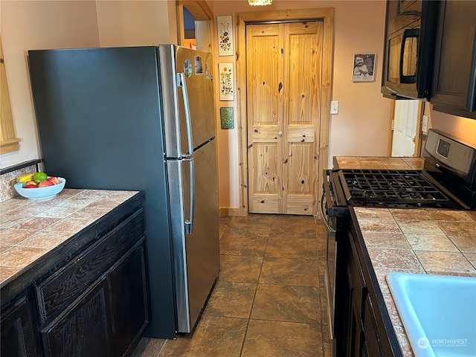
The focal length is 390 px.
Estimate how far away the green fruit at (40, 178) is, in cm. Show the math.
Edges: (32, 177), (47, 177)
True size ≈ 7.5 cm
Size in the image = 47 - 32 = 15 px
Distance from the camera = focal length × true size / size in the image = 390 × 7.5 / 15 = 195.0 cm
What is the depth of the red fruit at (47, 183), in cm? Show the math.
Edges: (37, 186), (54, 183)
True size ≈ 8.2 cm
Size in the image = √((54 - 37)² + (186 - 183)²) = 17 px
Distance from the camera = focal length × true size / size in the image = 390 × 8.2 / 17 = 188.1 cm
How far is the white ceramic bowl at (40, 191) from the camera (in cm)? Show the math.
Edges: (15, 189), (65, 182)
True size ≈ 25.1 cm
Size in the image = √((65 - 15)² + (189 - 182)²) = 50 px
Distance from the camera = focal length × true size / size in the image = 390 × 25.1 / 50 = 195.8 cm
